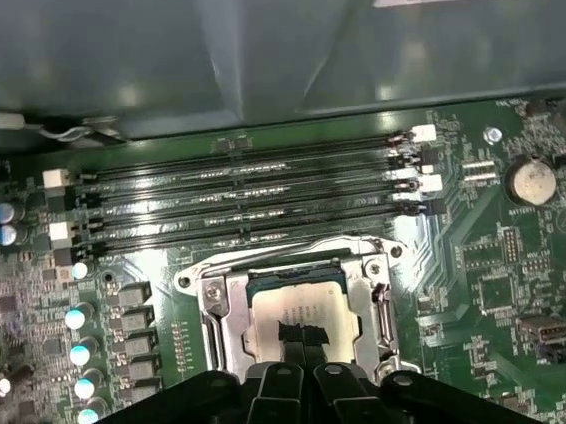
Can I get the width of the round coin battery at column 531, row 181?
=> Probably around 0.9 inches.
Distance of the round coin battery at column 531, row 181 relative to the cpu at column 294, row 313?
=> 4.8 inches or so.
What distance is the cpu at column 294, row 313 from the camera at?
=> Somewhere near 6.6 inches.
